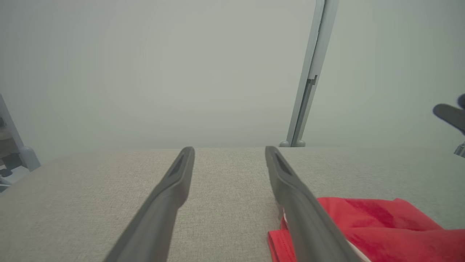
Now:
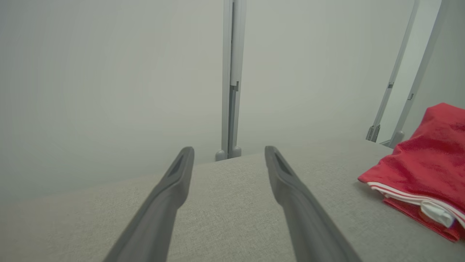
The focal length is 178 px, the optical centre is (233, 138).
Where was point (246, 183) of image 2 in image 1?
[325, 168]
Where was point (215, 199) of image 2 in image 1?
[299, 174]
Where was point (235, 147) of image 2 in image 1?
[299, 141]
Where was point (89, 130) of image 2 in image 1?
[184, 105]
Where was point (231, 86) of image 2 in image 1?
[309, 80]
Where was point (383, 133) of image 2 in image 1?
out of view
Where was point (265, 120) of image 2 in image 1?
[336, 118]
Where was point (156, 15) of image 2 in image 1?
[254, 10]
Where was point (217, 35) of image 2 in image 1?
[305, 29]
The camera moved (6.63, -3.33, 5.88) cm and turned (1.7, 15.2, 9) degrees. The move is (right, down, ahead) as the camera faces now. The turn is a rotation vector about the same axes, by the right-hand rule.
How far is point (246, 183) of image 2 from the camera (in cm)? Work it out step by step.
Match in image 1: (325, 168)
Lens distortion: small
With the camera's turn undone = (325, 168) rotated by (-1.7, -15.2, -9) degrees = (275, 160)
Parallax in x = 275 - 246 = 29 px
Pixels from centre = 275 - 233 = 42 px
Depth = (focal length · move right - pixels from centre · move ahead) / parallax = (178 · 6.63 - 42 · 5.88) / 29 = (1180.14 - 246.96) / 29 = 933.18 / 29 = 32.2 cm
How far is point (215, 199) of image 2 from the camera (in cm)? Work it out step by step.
Match in image 1: (299, 174)
Lens distortion: small
With the camera's turn undone = (299, 174) rotated by (-1.7, -15.2, -9) degrees = (254, 171)
Parallax in x = 254 - 215 = 39 px
Pixels from centre = 254 - 233 = 21 px
Depth = (focal length · move right - pixels from centre · move ahead) / parallax = (178 · 6.63 - 21 · 5.88) / 39 = (1180.14 - 123.48) / 39 = 1056.66 / 39 = 27.1 cm
